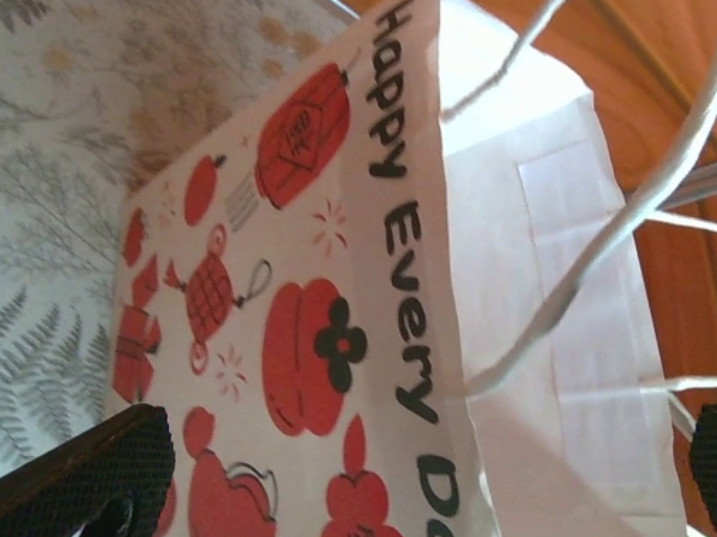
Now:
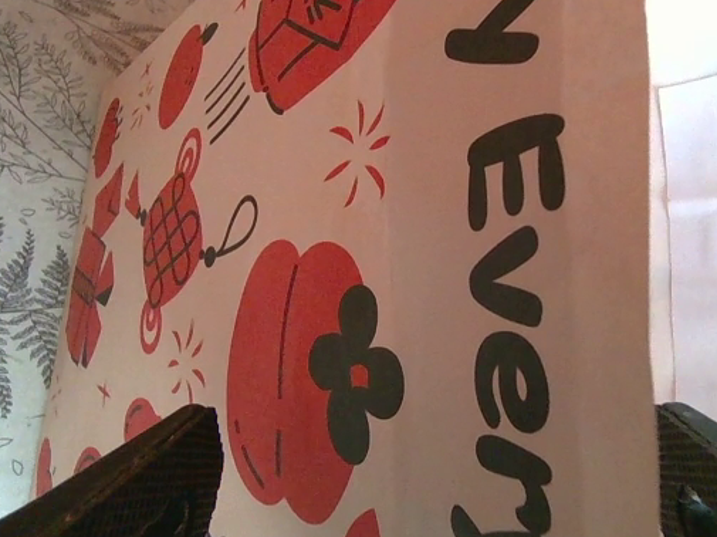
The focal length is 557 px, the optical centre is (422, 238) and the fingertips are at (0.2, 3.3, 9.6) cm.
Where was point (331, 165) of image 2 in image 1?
[314, 235]
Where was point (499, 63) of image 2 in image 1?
[392, 178]
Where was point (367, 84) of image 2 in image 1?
[330, 190]
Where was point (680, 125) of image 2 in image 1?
[536, 186]
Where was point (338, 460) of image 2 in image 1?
[336, 394]
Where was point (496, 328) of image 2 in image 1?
[403, 297]
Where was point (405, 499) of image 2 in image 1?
[373, 399]
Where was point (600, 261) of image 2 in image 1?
[432, 259]
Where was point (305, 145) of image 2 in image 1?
[298, 226]
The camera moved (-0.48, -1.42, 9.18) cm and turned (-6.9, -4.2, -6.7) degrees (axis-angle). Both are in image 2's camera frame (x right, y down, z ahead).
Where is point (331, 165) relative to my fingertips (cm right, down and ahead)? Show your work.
Match in image 1: (314, 235)
Lens distortion: small
Without the rotation = (314, 235) rotated by (6.9, 4.2, 6.7) degrees = (360, 158)
Shift in x = 360 − 331 = 29 px
Pixels from centre = 360 − 422 = -62 px
Depth = (focal length × move right − pixels from centre × move ahead) ÷ shift = (557 × (-0.48) − (-62) × 9.18) ÷ 29 = (-267.36 − (-569.16)) ÷ 29 = 301.8 ÷ 29 = 10.4 cm
Right of the camera = (x − centre x) × depth ÷ focal length = (331 − 422) × 10.4 ÷ 557 = -1.7 cm
Down from the camera = (y − centre y) × depth ÷ focal length = (165 − 238) × 10.4 ÷ 557 = -1.4 cm
From the fingertips = (right, down, depth) − fingertips = (-1.7, -1.4, 10.4) − (0.2, 3.3, 9.6) = (-1.9, -4.7, 0.8) cm
Would closing now pinch that exact spot? no
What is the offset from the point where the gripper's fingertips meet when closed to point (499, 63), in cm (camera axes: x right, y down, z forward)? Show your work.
Match in image 1: (392, 178)
Lens distortion: small
Without the rotation = (392, 178) rotated by (6.9, 4.2, 6.7) degrees = (444, 108)
Shift in x = 444 − 499 = -55 px
Pixels from centre = 444 − 422 = 22 px
Depth = (focal length × move right − pixels from centre × move ahead) ÷ shift = (557 × (-0.48) − 22 × 9.18) ÷ (-55) = (-267.36 − 201.96) ÷ (-55) = -469.32 ÷ (-55) = 8.5 cm
Right of the camera = (x − centre x) × depth ÷ focal length = (499 − 422) × 8.5 ÷ 557 = 1.2 cm
Down from the camera = (y − centre y) × depth ÷ focal length = (63 − 238) × 8.5 ÷ 557 = -2.7 cm
From the fingertips = (right, down, depth) − fingertips = (1.2, -2.7, 8.5) − (0.2, 3.3, 9.6) = (1.0, -6.0, -1.1) cm
Would closing now pinch that exact spot? no
